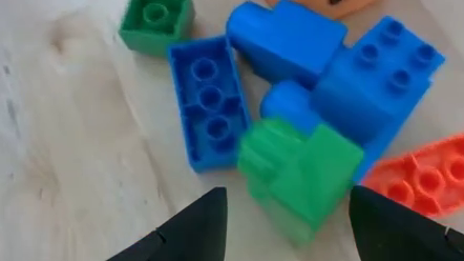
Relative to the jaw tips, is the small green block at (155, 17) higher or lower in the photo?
Higher
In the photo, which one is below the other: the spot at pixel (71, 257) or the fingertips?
The spot at pixel (71, 257)
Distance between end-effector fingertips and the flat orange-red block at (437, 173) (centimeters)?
8.2 cm
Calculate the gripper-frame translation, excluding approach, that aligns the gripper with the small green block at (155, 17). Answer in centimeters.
Left 6.5 cm and up 5.4 cm
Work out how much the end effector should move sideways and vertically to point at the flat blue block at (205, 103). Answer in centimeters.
Left 3.5 cm and up 1.3 cm
